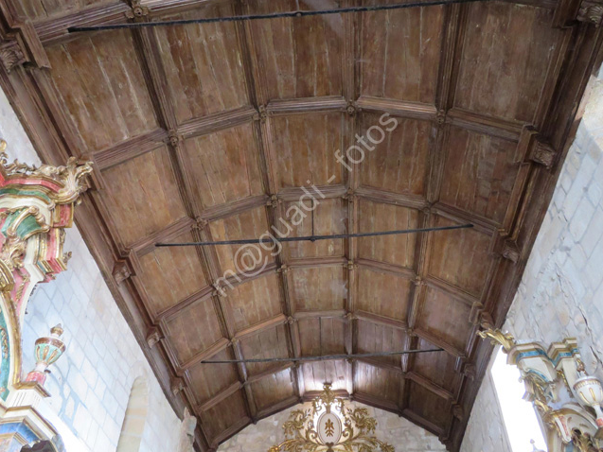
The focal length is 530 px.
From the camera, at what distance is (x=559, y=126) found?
5.66m

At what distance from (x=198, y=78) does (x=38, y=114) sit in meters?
1.96

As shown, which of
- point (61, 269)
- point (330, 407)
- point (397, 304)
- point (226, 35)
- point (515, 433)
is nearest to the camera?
point (61, 269)

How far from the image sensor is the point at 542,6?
208 inches

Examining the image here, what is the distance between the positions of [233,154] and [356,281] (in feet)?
11.5

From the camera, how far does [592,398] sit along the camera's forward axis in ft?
14.7

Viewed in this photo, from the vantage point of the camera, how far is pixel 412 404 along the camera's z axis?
40.0 feet

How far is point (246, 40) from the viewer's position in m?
6.53

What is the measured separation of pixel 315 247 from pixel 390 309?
1997 millimetres

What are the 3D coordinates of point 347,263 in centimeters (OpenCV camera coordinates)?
(81, 65, 933)

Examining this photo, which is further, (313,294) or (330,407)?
(330,407)

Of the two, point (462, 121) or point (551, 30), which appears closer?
point (551, 30)

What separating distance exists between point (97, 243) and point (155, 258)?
49.7 inches

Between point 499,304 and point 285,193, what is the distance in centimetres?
353

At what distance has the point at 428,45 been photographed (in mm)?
6344

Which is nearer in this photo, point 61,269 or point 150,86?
point 61,269

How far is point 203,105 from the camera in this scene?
697 centimetres

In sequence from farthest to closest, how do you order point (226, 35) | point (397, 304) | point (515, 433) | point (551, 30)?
1. point (397, 304)
2. point (515, 433)
3. point (226, 35)
4. point (551, 30)

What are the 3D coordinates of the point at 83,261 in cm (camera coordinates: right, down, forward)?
(-262, 43, 647)

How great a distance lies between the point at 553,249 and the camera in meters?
5.99

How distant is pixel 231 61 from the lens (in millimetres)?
6741

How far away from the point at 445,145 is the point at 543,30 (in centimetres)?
197

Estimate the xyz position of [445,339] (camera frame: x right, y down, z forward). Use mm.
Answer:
(2549, 2002, 9496)
